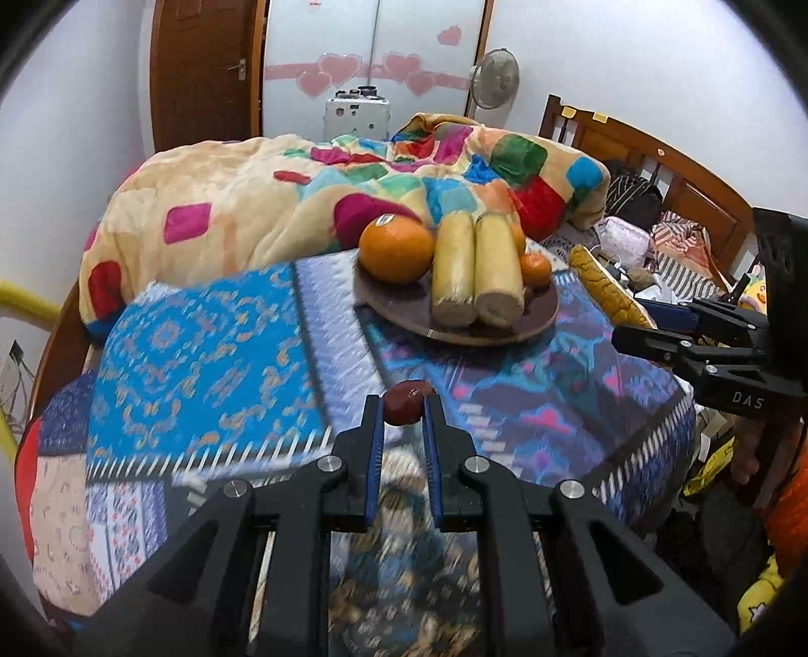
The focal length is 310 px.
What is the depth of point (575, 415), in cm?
19.7
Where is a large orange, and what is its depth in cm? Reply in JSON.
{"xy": [396, 250], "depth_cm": 24.8}
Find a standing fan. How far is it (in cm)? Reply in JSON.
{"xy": [495, 79], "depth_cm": 131.3}
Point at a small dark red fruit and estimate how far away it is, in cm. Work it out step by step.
Pixel: (408, 402)
Opposite edges: (407, 380), (410, 425)
Apparent size = √((410 - 407)² + (425 - 380)²) = 45 px
Actual size ≈ 1.9 cm
Distance = focal length · actual size / apparent size = 310 · 1.9 / 45 = 13.1 cm
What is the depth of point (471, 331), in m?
0.235
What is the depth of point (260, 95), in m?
1.341
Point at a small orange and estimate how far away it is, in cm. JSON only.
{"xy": [536, 269], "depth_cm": 27.5}
